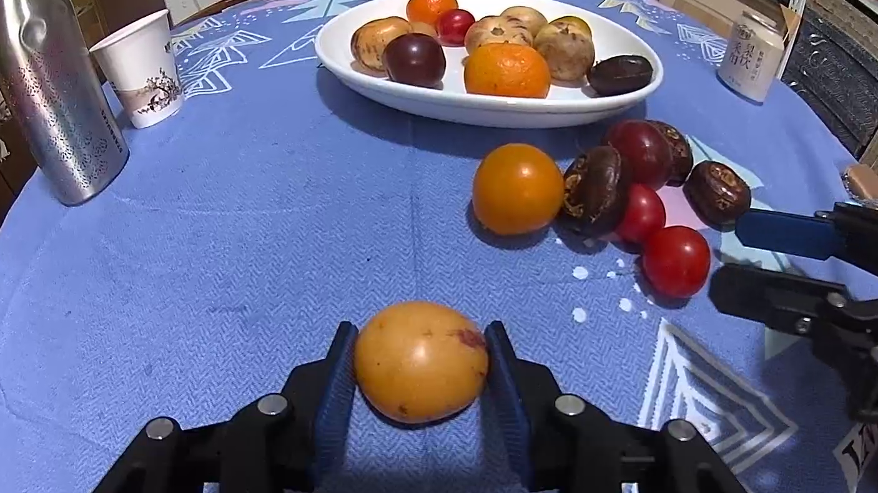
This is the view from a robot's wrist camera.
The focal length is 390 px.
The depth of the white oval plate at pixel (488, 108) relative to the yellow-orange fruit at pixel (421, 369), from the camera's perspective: farther.
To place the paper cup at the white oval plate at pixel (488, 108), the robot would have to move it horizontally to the right in the image.
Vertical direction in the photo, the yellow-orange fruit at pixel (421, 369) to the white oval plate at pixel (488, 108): up.
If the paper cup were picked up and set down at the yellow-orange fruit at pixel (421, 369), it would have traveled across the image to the right.
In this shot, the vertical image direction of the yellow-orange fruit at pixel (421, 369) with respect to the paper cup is down.
